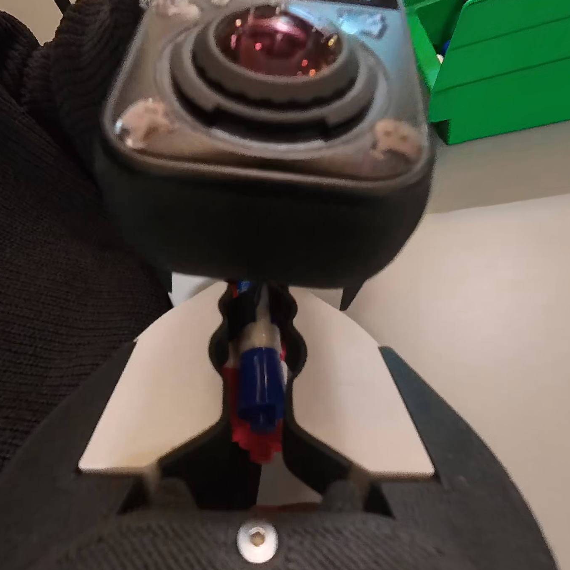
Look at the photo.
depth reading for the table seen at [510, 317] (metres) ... 0.20
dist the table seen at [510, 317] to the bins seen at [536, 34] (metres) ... 0.19
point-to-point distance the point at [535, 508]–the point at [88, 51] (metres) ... 0.34
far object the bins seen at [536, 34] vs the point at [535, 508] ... bins seen at [536, 34]
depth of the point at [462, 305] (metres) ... 0.21
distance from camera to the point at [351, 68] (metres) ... 0.05
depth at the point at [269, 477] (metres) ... 0.17
